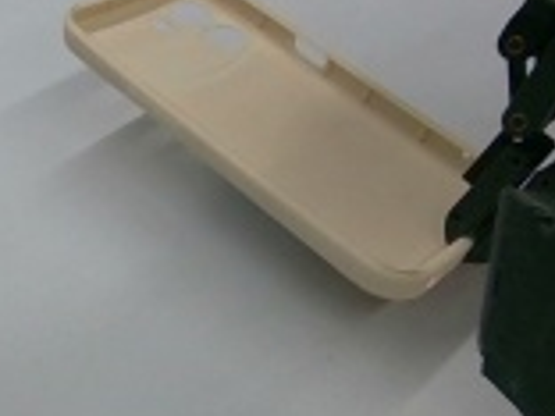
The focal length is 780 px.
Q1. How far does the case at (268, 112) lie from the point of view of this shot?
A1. Approx. 30 centimeters.

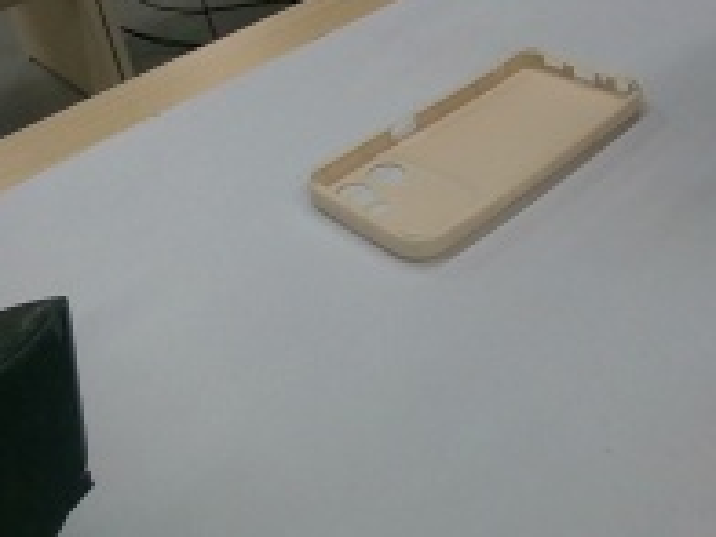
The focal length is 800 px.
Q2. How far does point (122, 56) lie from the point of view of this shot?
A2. Approx. 177 centimeters.

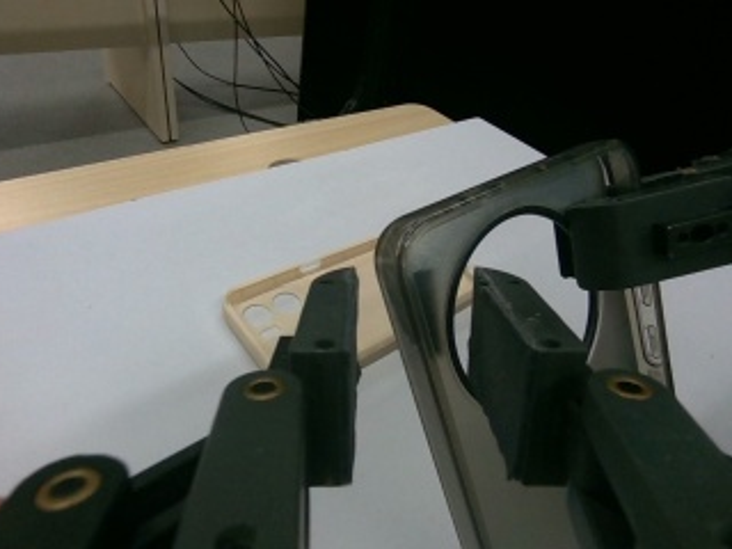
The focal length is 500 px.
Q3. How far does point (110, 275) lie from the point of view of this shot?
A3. Approx. 31 centimeters.

